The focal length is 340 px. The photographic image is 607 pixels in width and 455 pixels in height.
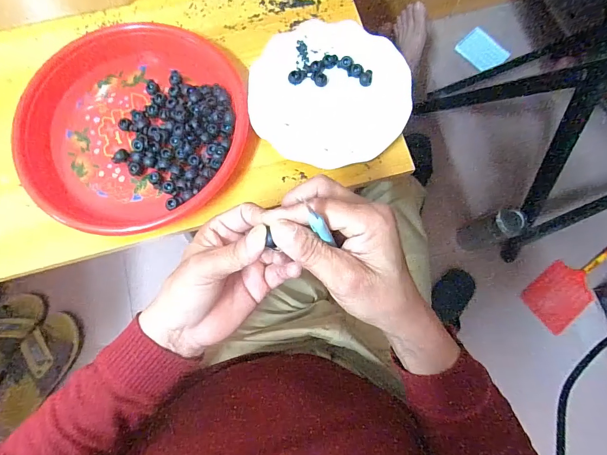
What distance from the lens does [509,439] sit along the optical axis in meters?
0.28

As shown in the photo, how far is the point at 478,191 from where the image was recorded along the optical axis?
2.725 feet

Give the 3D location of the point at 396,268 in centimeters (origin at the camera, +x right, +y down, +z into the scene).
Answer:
(6.2, 2.7, 22.7)

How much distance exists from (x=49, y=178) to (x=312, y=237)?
0.33 meters

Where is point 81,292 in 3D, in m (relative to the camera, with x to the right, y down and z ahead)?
(-0.558, 0.164, 0.849)

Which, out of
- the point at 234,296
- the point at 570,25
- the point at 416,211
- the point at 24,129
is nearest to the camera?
the point at 234,296

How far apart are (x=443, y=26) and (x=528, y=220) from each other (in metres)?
0.63

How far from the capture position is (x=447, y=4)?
3.138ft

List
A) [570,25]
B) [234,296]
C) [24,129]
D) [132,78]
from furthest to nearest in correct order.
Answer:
[570,25]
[132,78]
[24,129]
[234,296]

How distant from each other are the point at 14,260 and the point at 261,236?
1.436 feet

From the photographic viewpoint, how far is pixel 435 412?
326 millimetres

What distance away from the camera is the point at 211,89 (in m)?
0.40

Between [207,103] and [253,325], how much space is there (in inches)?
10.43

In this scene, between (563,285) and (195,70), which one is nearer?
(195,70)

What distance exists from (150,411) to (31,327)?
2.480 ft

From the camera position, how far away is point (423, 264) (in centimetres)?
51.7

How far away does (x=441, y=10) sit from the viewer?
38.12 inches

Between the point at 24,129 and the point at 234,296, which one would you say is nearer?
the point at 234,296

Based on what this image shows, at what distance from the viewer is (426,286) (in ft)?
1.67

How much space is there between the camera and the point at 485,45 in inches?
37.19

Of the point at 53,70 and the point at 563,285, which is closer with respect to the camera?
the point at 53,70

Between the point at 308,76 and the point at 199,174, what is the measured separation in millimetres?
178

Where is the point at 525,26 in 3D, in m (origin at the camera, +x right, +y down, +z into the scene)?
(0.584, -0.529, 0.884)
